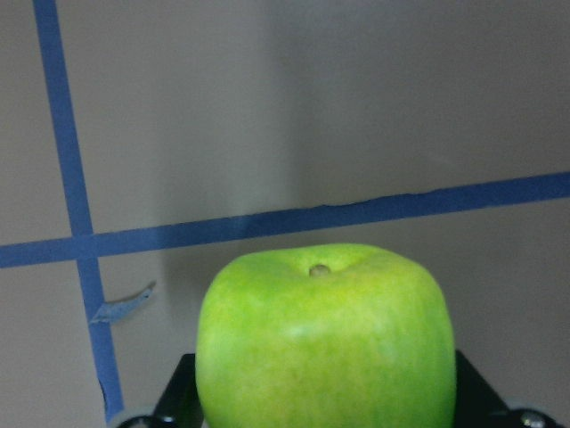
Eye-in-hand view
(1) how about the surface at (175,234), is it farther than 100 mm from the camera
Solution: yes
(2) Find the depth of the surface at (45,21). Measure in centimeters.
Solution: Looking through the camera, the surface at (45,21) is about 16.9 cm away.
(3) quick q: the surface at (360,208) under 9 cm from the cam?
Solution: no
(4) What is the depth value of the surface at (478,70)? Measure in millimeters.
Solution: In this image, the depth of the surface at (478,70) is roughly 159 mm.
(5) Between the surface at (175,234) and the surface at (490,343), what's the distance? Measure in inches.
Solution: The 3D distance between the surface at (175,234) and the surface at (490,343) comes to 5.4 in.
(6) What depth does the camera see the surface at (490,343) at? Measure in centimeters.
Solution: The depth of the surface at (490,343) is 17.0 cm.
